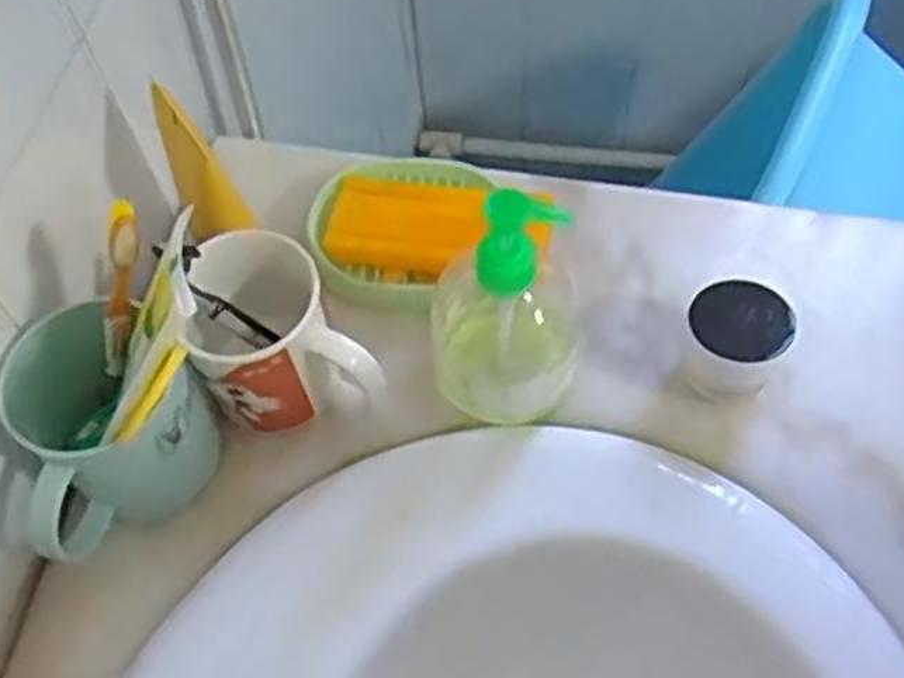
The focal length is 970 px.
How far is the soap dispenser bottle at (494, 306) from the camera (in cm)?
52.1
